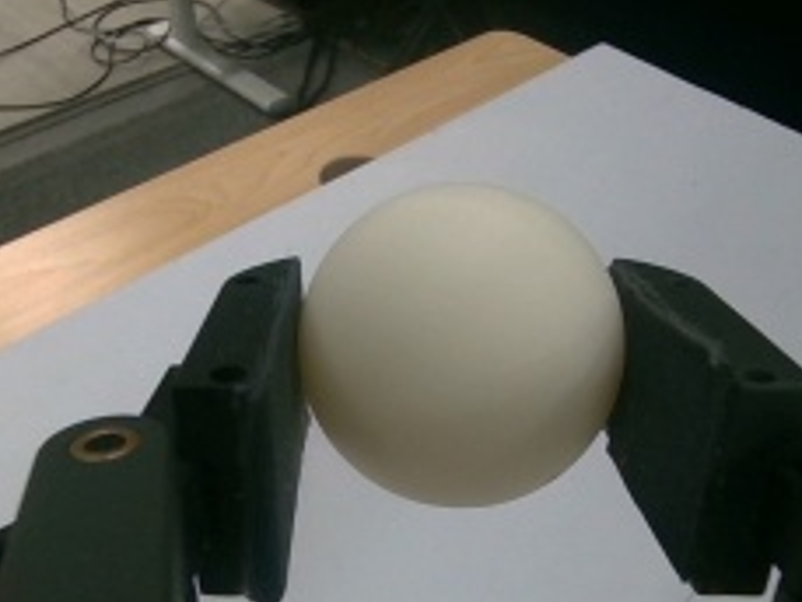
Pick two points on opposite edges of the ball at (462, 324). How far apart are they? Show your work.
True span ≈ 4.5 cm
Opposite edges: (462, 183), (462, 505)
Span in the image = 505 − 183 = 322 px
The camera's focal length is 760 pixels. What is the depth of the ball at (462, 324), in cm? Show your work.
Depth = focal length × true span ÷ span in the image = 760 × 4.5 ÷ 322 = 10.6 cm
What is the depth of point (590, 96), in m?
0.55
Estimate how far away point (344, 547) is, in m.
0.30
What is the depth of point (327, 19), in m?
1.97
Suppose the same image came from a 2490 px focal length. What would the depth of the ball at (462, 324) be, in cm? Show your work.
Depth = focal length × true span ÷ span in the image = 2490 × 4.5 ÷ 322 = 34.8 cm
